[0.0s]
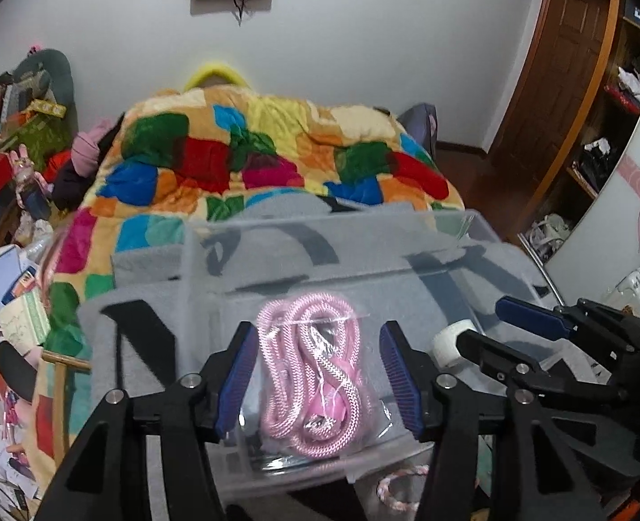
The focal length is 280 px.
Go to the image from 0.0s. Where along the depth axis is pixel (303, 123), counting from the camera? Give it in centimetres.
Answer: 68.4 cm
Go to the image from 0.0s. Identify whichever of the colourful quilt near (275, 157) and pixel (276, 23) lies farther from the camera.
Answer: Pixel (276, 23)
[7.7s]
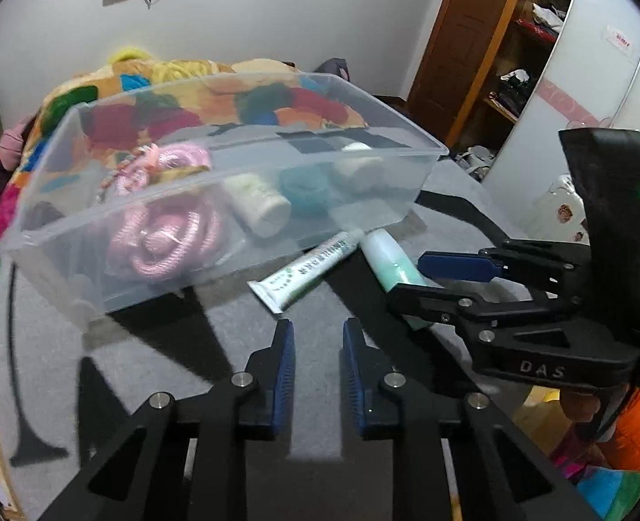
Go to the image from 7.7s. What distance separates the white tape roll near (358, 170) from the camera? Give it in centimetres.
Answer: 14.2 cm
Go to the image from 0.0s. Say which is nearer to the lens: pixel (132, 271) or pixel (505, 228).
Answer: Pixel (132, 271)
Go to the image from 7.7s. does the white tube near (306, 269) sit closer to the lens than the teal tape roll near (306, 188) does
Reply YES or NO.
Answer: NO
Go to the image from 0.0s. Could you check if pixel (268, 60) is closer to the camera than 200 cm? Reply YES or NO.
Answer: YES
